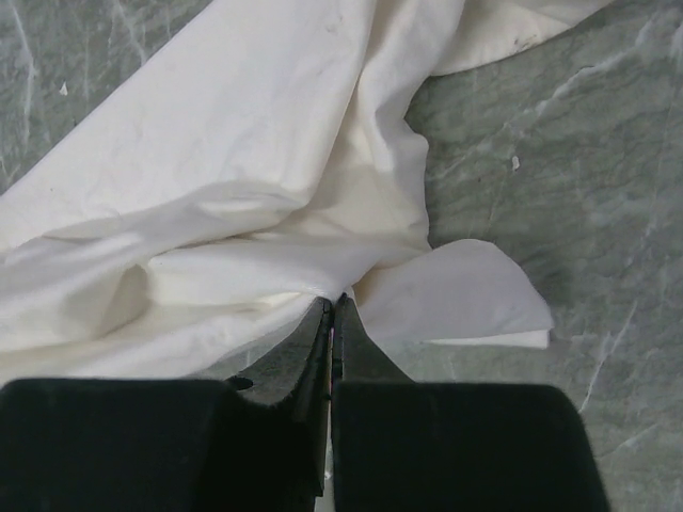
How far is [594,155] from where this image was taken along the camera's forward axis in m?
0.221

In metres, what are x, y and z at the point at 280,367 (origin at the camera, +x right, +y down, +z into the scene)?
(-0.014, 0.023, 0.085)

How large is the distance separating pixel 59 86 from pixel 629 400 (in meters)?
0.479

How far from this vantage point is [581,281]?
0.768 feet

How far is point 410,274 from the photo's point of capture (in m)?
0.200

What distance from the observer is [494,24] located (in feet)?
0.732

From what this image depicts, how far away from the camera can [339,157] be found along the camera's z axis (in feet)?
0.815

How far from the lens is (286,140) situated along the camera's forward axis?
0.825ft

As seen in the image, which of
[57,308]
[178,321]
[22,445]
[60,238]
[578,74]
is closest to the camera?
[22,445]

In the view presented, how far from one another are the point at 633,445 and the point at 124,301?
35.2cm

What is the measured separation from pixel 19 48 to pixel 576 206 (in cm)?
45.8

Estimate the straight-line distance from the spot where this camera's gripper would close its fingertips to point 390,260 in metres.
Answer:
0.068

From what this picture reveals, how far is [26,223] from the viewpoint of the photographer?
37.8cm

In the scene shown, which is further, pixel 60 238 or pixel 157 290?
pixel 60 238

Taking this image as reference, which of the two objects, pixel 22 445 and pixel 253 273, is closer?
pixel 22 445

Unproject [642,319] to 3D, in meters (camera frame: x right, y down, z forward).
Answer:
(0.160, 0.036, 0.227)

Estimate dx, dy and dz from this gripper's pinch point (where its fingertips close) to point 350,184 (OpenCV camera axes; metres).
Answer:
(0.006, -0.060, 0.101)

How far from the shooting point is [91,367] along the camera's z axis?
0.318 meters

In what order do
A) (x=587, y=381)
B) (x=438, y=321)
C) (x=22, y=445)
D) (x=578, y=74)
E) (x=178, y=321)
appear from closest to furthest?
(x=22, y=445) → (x=438, y=321) → (x=578, y=74) → (x=587, y=381) → (x=178, y=321)

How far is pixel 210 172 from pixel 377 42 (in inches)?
5.66

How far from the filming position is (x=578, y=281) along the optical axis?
0.770 ft

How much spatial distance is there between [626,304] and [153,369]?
0.308 metres

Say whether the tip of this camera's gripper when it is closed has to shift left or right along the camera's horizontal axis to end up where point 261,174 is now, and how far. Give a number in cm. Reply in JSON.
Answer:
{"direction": "left", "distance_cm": 4.9}

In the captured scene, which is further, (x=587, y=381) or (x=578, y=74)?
(x=587, y=381)

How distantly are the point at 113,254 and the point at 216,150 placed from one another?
0.381 feet

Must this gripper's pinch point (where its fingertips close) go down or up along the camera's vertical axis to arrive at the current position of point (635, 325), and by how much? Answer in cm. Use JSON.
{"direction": "down", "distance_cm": 2.1}

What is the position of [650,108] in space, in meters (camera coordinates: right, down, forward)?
(0.151, -0.073, 0.209)
